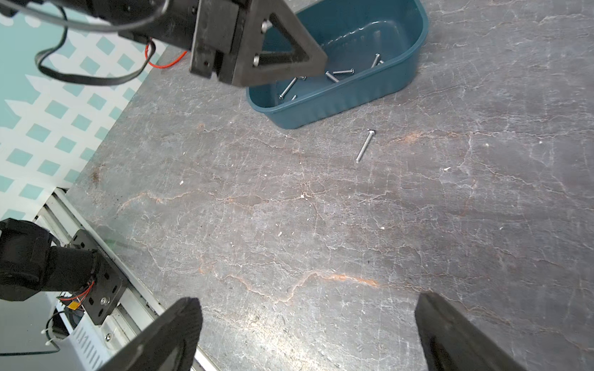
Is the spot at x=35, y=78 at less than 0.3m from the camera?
no
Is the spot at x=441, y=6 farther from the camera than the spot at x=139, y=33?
yes
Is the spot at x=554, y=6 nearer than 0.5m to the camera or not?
yes
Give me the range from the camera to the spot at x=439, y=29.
around 0.326m
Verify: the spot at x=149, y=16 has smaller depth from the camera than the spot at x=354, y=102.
yes
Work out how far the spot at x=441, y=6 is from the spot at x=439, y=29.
around 0.044m
